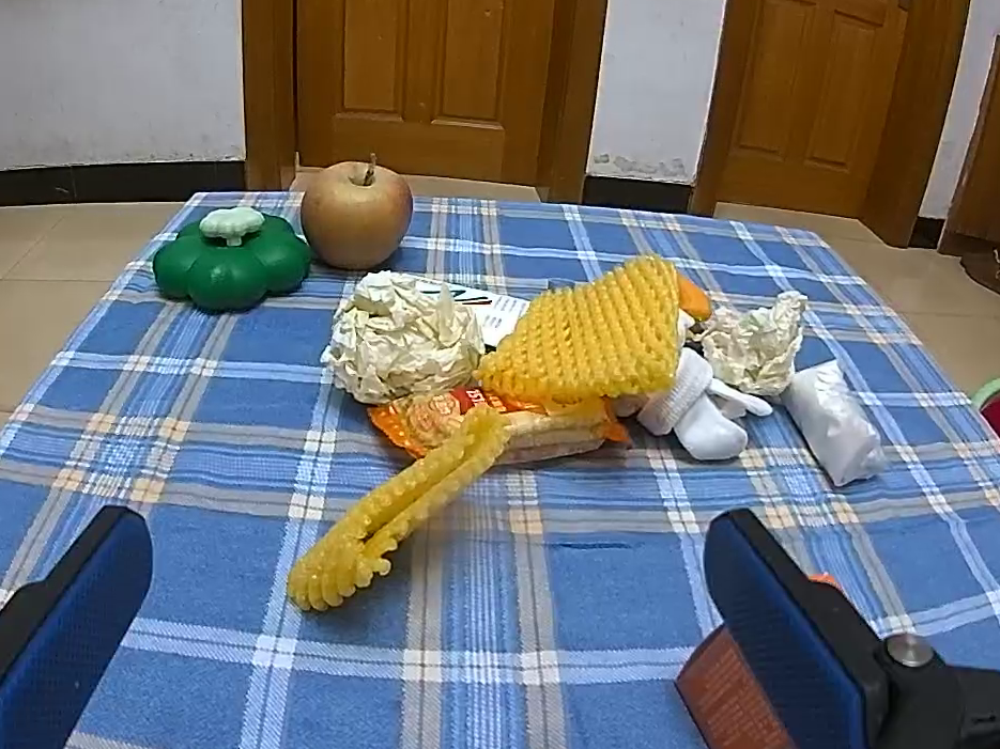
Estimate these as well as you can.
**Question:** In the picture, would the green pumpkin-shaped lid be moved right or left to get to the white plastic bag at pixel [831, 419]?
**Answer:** right

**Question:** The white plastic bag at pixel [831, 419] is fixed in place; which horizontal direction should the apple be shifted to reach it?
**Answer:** right

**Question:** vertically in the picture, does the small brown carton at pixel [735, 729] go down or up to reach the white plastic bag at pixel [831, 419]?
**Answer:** up

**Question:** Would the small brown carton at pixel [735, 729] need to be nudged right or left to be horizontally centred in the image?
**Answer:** left

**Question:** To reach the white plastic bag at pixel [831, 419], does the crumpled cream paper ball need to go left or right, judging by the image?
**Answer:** right

